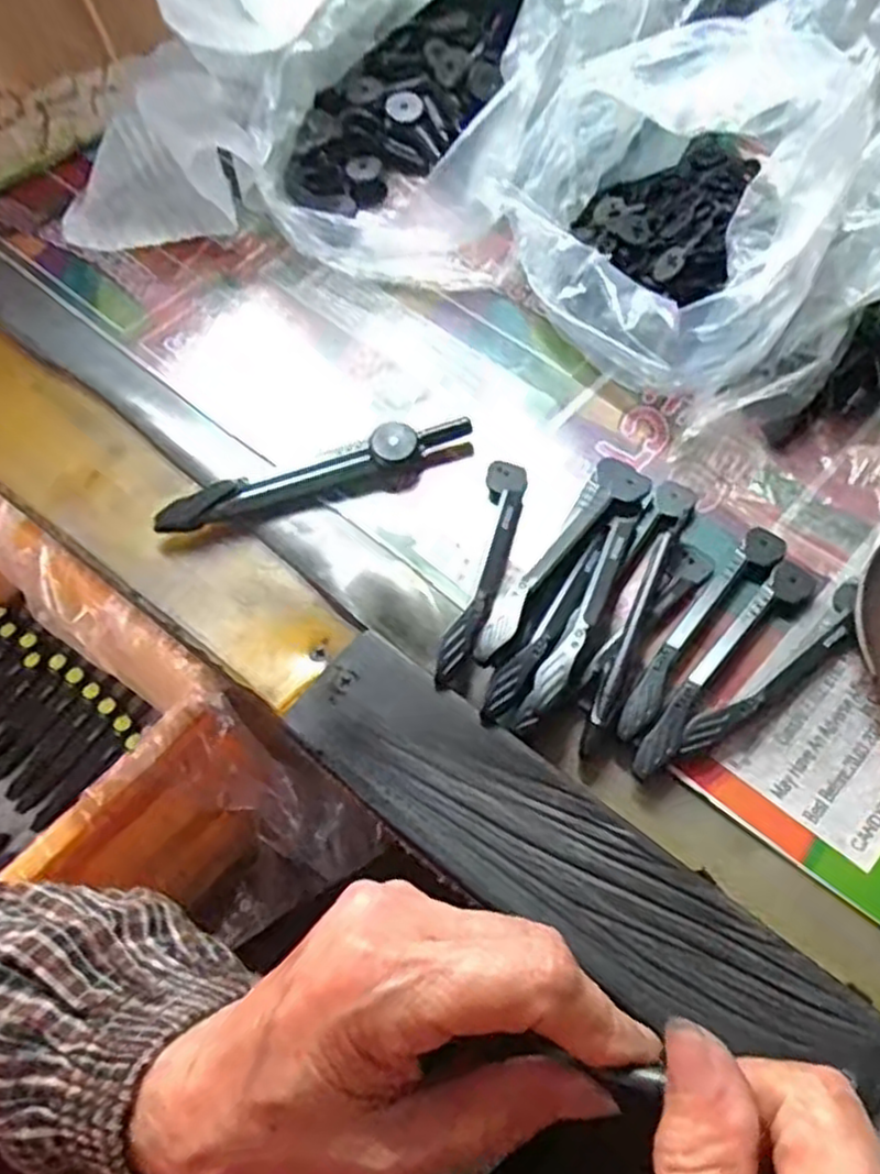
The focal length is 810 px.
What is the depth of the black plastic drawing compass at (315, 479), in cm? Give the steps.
Opposite edges: (152, 523), (473, 429)
Real size ≈ 13.9 cm
Apparent size = √((473 − 152)² + (523 − 429)²) = 334 px
Distance = focal length × real size ÷ apparent size = 810 × 13.9 ÷ 334 = 33.7 cm
